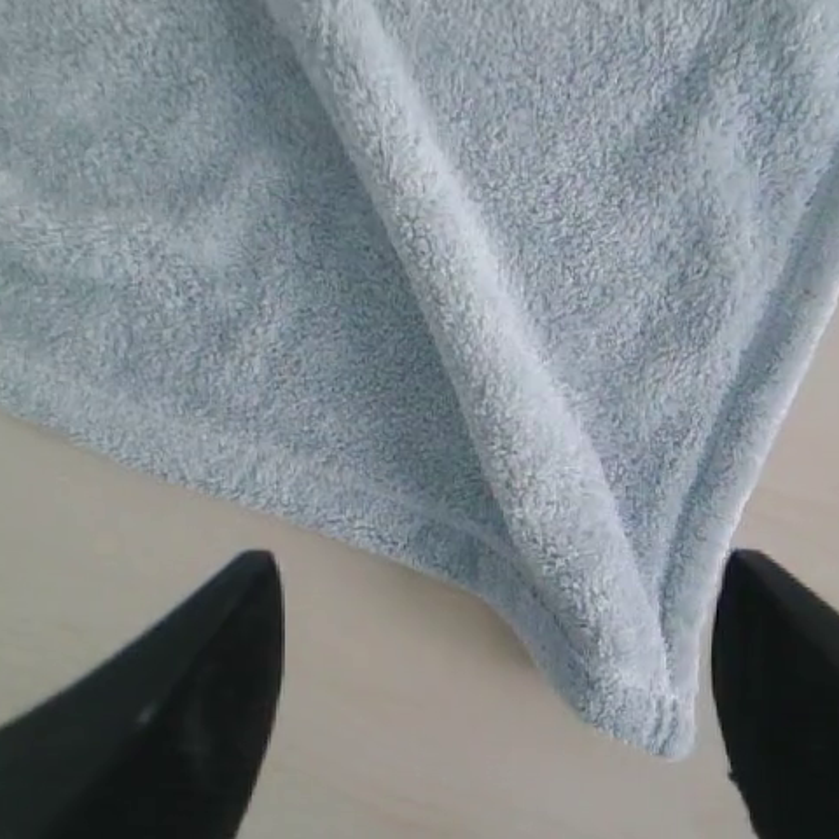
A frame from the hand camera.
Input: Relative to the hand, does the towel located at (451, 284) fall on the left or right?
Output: Left
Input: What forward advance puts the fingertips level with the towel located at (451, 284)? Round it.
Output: 0.20 metres
